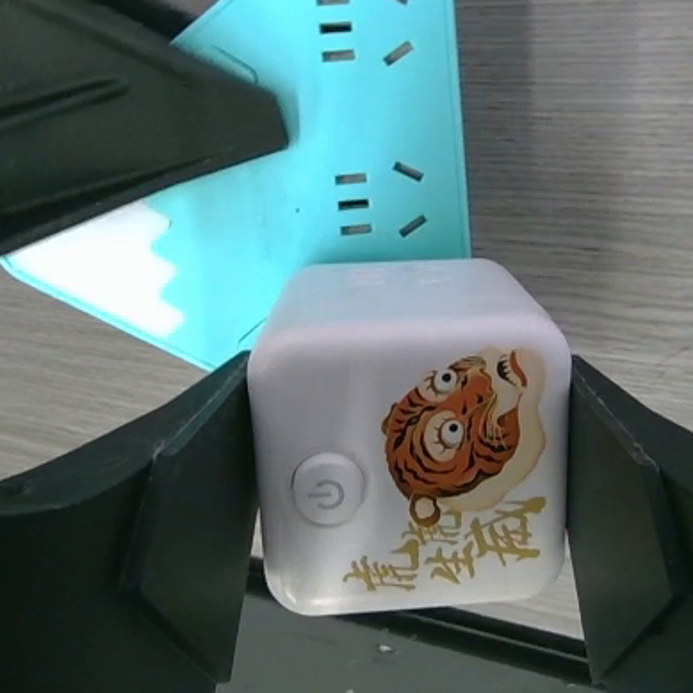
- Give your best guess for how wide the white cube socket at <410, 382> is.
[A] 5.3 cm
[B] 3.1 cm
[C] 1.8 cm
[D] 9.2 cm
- A
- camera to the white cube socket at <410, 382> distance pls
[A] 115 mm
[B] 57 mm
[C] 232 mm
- A
